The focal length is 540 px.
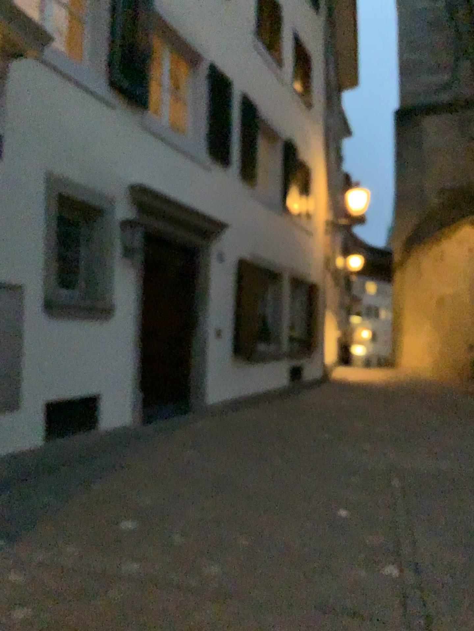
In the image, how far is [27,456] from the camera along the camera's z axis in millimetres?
4527

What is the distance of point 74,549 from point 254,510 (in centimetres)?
133

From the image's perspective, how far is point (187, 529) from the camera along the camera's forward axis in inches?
137

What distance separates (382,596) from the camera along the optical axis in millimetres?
2768

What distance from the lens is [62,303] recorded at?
487 centimetres

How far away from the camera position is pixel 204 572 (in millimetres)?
2926

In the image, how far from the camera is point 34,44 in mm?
3096

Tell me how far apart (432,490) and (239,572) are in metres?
2.25

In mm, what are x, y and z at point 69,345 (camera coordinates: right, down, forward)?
(-1536, 336, 4957)

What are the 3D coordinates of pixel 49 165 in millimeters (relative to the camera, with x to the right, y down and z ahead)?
(-1613, -1242, 4656)

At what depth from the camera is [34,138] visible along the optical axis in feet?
14.8

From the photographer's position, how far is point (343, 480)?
15.5ft

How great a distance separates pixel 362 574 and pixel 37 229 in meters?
3.56

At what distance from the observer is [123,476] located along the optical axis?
14.8 feet

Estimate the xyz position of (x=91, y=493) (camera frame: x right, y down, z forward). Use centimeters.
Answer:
(-109, 139, 405)
